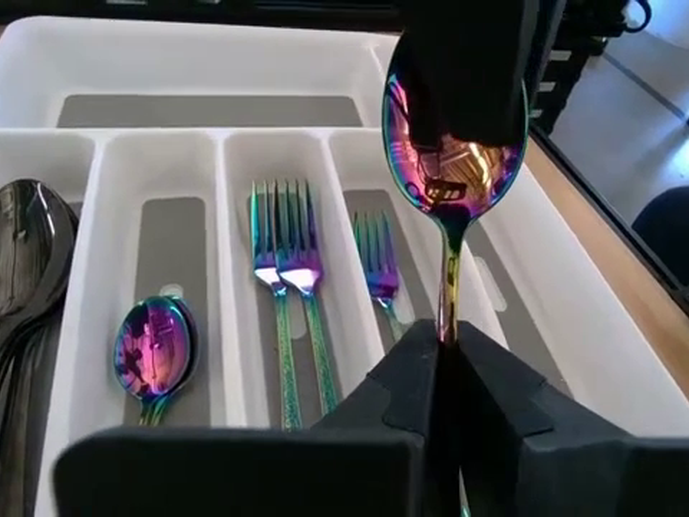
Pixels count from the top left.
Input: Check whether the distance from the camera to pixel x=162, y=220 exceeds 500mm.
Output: nope
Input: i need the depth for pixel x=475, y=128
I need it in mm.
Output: Roughly 92mm from the viewpoint.
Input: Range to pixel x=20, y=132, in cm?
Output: Depth: 26.1cm.
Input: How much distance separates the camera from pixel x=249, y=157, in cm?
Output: I'd estimate 28.9cm.
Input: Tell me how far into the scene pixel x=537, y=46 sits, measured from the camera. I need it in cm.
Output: That's 9.4cm.
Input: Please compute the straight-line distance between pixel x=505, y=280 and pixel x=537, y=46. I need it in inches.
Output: ~8.0in
